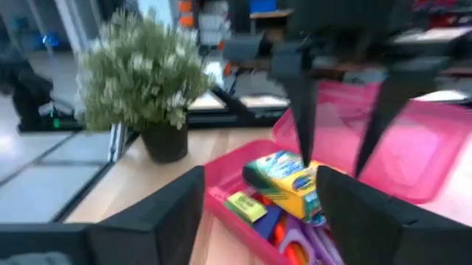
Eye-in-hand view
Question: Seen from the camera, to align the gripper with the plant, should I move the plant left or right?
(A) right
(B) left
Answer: (A)

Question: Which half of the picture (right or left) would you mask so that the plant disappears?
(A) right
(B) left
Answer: (B)

